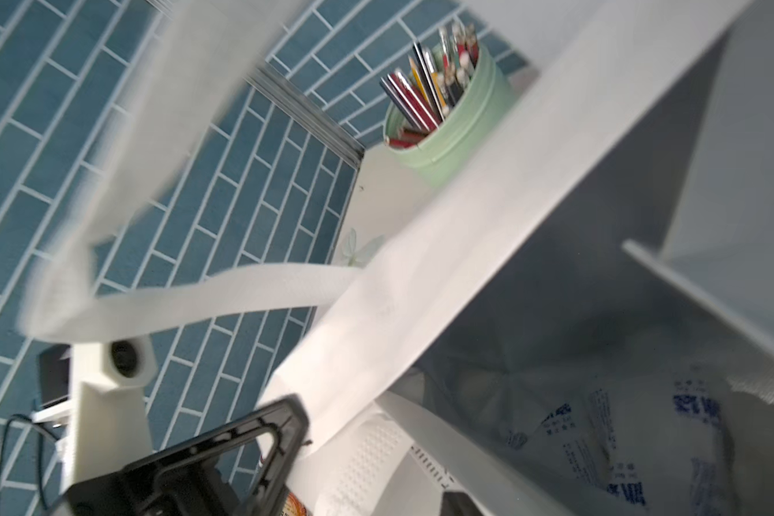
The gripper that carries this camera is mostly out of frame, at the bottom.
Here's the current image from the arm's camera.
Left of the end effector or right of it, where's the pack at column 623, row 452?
Right.
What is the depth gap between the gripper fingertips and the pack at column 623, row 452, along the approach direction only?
4.2 in.
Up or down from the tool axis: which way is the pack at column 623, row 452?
Down.
